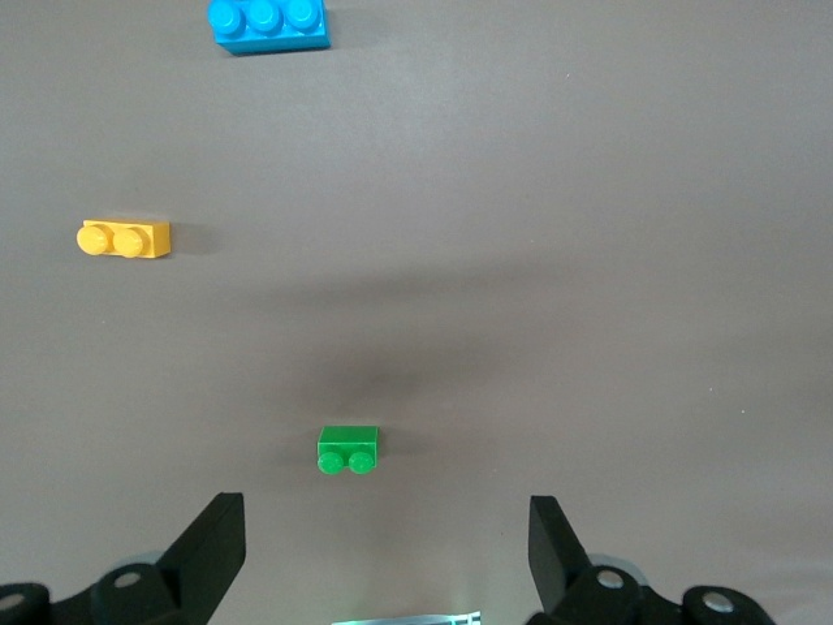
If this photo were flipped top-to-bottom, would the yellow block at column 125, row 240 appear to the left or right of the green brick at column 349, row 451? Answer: left
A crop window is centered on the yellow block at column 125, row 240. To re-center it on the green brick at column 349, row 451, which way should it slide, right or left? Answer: right
